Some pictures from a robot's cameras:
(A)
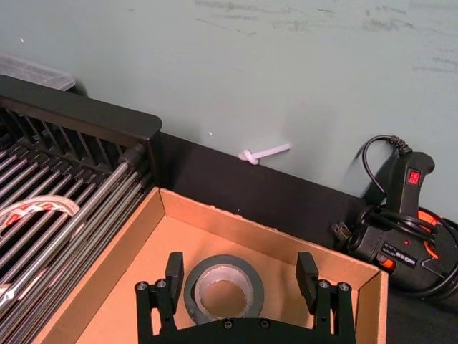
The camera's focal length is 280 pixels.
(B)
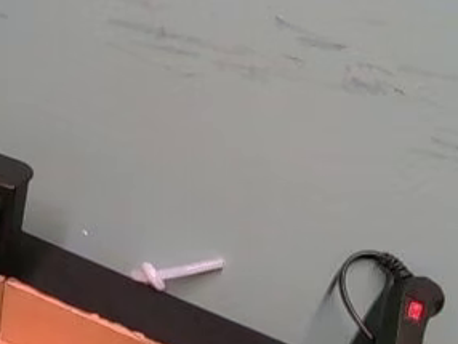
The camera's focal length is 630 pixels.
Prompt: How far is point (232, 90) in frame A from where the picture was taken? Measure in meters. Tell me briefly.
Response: Maybe 0.293 m.

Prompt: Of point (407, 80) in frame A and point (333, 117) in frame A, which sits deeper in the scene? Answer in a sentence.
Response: I think point (333, 117) in frame A.

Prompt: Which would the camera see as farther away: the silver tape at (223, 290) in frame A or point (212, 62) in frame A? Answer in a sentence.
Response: Point (212, 62) in frame A is further away.

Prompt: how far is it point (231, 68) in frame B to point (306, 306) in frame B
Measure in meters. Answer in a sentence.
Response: They're about 0.155 m apart.

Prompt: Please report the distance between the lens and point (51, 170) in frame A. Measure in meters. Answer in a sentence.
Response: I'd estimate 0.308 m.

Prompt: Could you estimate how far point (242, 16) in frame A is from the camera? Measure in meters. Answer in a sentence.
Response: The depth is 0.236 m.

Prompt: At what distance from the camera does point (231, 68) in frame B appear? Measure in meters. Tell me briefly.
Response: About 0.372 m from the camera.

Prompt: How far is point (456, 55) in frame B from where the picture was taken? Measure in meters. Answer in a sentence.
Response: The depth is 0.336 m.

